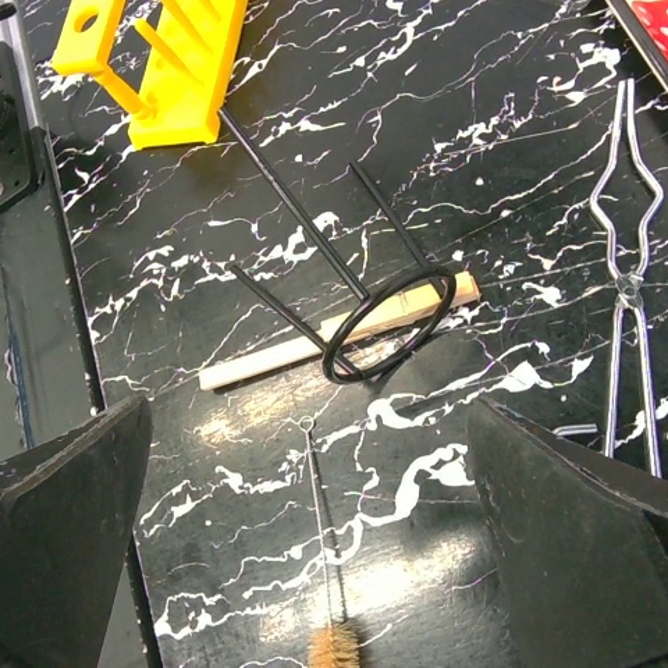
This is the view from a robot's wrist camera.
Does a band rising from the image's bottom edge touch the wooden stick near x=414, y=305 before it touches the tan-bristled tube brush near x=333, y=643?

no

Scanning this photo from top to bottom, which of the tan-bristled tube brush near x=333, y=643 or the wooden stick near x=414, y=305 do you reach last?

the tan-bristled tube brush

